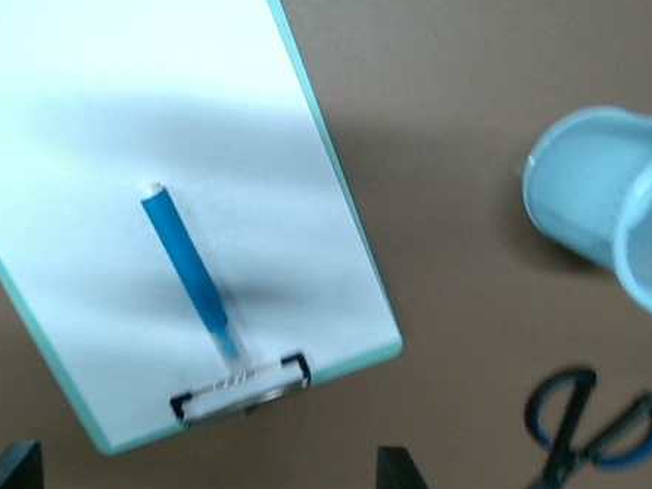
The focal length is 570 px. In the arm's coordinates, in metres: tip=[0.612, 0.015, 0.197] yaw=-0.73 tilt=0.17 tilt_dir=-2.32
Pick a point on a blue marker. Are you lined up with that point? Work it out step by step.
Blue marker: at (158, 205)
Spot straight below the gripper: (232, 258)
Offset right in the picture ≈ -0.043 m
Offset up in the picture ≈ 0.037 m
Picture right, in the arm's axes = (cos(yaw), sin(yaw)) = (cos(-0.73), sin(-0.73)) = (0.745, -0.667)
Picture up, in the arm's axes = (-sin(yaw), cos(yaw)) = (0.667, 0.745)
Move = offset right × picture right + offset up × picture up = -0.043 × (0.745, -0.667) + 0.037 × (0.667, 0.745) = (-0.007, 0.056) m
Goal = tip + move = (0.612, 0.015) + (-0.007, 0.056) = (0.605, 0.071) m
Length of the move = √((-0.007)² + 0.056²) = 0.056 m
Lined up (within 0.02 m)? 0.056 ≥ 0.02, so no
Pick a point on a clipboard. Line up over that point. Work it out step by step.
Clipboard: at (109, 55)
Spot straight below the gripper: (232, 258)
Offset right in the picture ≈ -0.066 m
Offset up in the picture ≈ 0.121 m
Picture right, in the arm's axes = (cos(yaw), sin(yaw)) = (cos(-0.73), sin(-0.73)) = (0.745, -0.667)
Picture up, in the arm's axes = (-sin(yaw), cos(yaw)) = (0.667, 0.745)
Move = offset right × picture right + offset up × picture up = -0.066 × (0.745, -0.667) + 0.121 × (0.667, 0.745) = (0.032, 0.134) m
Goal = tip + move = (0.612, 0.015) + (0.032, 0.134) = (0.644, 0.149) m
Length of the move = √(0.032² + 0.134²) = 0.138 m
Lined up before the move (within 0.02 m)? 0.138 ≥ 0.02, so no
